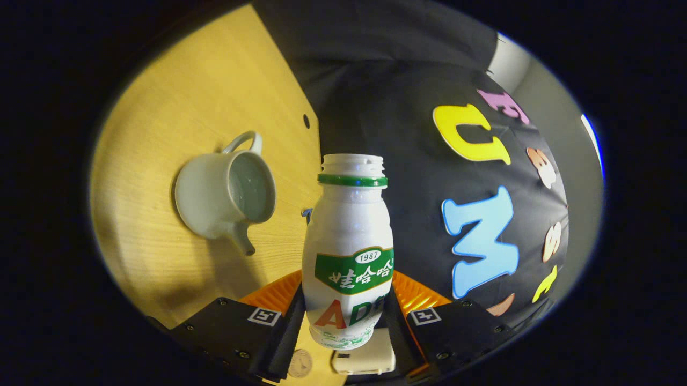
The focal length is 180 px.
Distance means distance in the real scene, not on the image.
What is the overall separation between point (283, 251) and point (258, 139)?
0.256m

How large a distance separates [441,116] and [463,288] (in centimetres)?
62.4

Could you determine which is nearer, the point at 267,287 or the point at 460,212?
the point at 267,287

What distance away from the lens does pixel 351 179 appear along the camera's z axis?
8.1 cm

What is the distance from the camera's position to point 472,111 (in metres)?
0.446

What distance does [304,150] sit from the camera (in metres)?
0.484

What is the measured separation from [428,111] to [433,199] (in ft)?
1.163

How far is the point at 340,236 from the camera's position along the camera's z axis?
7.9 cm

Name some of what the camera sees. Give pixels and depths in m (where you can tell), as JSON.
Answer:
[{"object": "pale green teapot", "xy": [225, 195], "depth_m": 0.070}, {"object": "white bottle", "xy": [349, 257], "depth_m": 0.075}, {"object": "pale flat block", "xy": [362, 360]}, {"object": "wooden table", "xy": [177, 96]}]

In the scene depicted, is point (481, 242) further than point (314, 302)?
Yes

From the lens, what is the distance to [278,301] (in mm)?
82

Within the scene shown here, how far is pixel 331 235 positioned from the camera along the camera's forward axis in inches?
3.16

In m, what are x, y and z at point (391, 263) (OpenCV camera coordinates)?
(0.027, 0.044, 0.091)

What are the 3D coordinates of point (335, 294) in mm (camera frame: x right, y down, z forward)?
(-5, 58, 77)

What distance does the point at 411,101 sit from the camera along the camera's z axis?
498mm

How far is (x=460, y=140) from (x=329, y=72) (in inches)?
23.66

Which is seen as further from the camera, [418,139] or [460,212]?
[418,139]

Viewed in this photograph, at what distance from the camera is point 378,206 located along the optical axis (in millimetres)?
88
